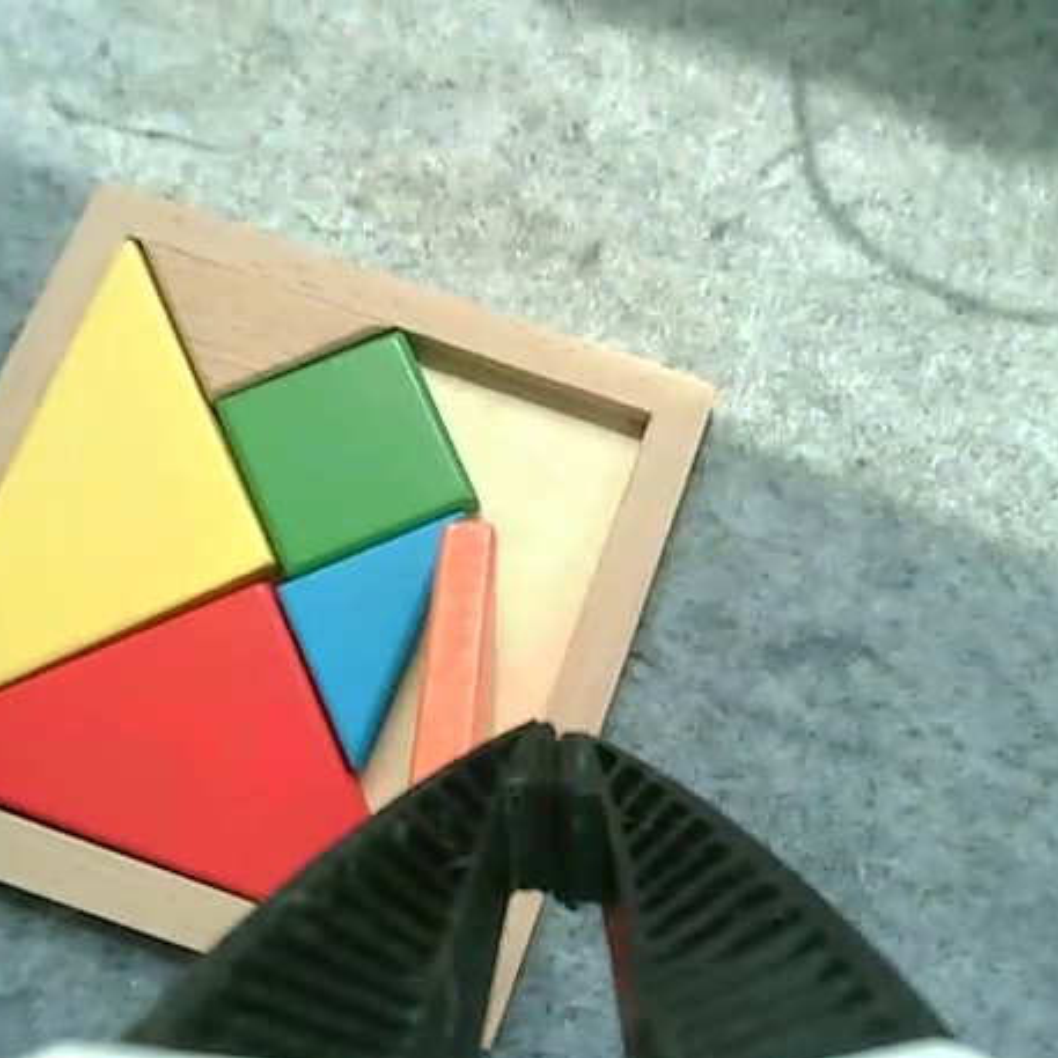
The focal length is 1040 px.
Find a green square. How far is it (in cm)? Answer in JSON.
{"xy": [341, 445], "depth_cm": 18.3}
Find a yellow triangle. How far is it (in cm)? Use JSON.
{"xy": [121, 519], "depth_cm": 17.9}
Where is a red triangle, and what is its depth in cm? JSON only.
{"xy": [177, 746], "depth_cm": 17.2}
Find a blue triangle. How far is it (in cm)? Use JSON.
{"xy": [357, 612], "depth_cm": 17.8}
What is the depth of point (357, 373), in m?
0.186
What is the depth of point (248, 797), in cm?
17.1
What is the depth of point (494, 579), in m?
0.184
